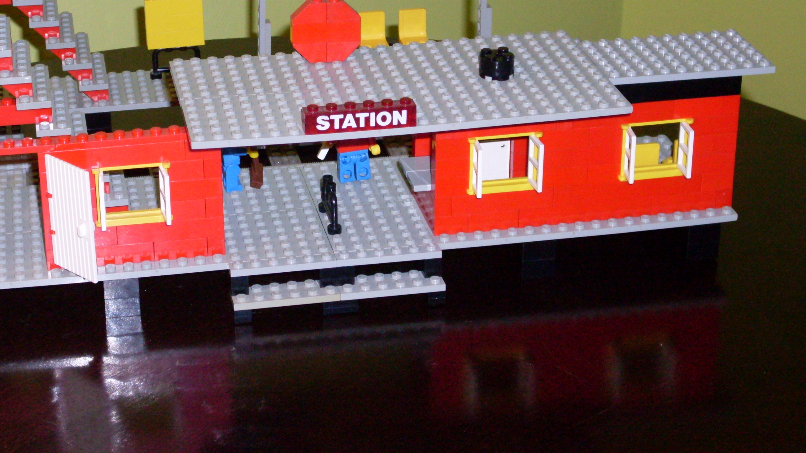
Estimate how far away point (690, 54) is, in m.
0.96
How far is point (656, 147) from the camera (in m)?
0.96
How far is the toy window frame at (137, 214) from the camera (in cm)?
92.2
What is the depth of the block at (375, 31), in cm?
117.5
